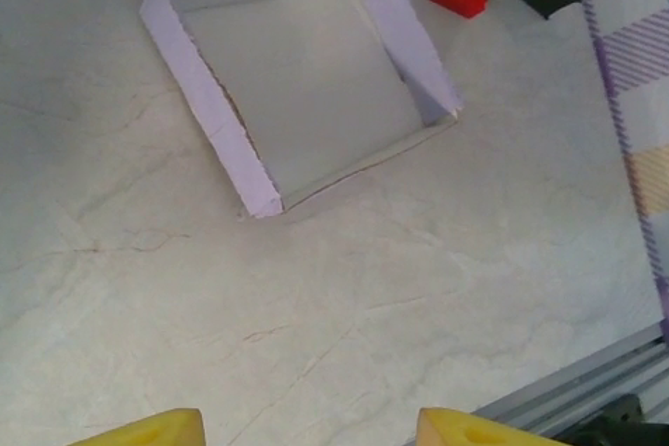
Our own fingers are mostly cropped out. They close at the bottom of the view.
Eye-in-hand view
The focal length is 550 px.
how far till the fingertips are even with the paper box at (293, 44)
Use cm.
33.2
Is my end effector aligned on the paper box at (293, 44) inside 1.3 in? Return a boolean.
True
